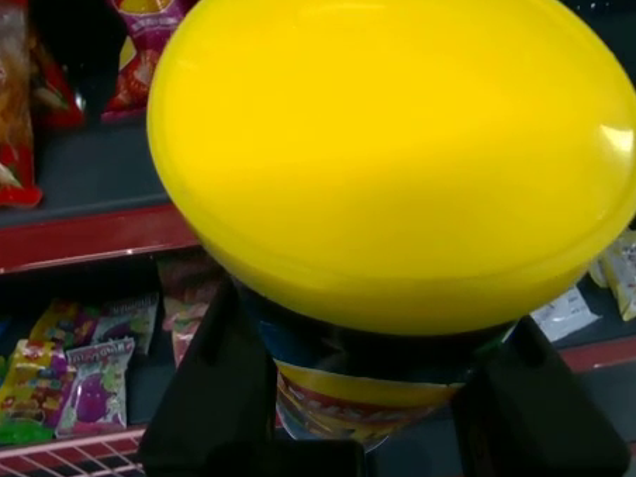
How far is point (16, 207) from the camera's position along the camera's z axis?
411 mm

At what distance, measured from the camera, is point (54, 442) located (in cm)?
66.0

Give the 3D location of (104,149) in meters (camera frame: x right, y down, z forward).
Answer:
(-0.222, -0.092, 0.475)

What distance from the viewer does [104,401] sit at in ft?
2.245

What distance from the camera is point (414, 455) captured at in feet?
3.287

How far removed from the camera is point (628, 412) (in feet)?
3.493

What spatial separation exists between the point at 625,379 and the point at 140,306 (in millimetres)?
1152

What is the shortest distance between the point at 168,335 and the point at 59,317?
208 mm

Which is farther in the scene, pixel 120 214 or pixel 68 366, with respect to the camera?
pixel 68 366

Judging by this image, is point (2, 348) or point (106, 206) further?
point (2, 348)

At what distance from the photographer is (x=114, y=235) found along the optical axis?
40.2cm

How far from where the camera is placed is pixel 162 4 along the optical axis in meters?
0.477

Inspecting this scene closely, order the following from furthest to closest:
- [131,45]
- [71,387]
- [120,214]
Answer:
[71,387]
[131,45]
[120,214]

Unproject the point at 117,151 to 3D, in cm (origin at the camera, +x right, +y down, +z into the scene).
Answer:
(-20.7, -9.0, 47.1)

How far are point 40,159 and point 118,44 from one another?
0.691ft

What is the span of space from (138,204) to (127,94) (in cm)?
18.0

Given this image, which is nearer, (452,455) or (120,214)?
(120,214)

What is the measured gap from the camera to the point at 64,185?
16.96 inches

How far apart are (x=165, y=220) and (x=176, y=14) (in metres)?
0.230

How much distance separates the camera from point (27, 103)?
458 millimetres

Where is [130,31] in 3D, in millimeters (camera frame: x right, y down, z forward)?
(-201, -221, 490)

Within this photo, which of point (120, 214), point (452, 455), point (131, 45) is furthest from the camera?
point (452, 455)

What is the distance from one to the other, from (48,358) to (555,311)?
846 mm
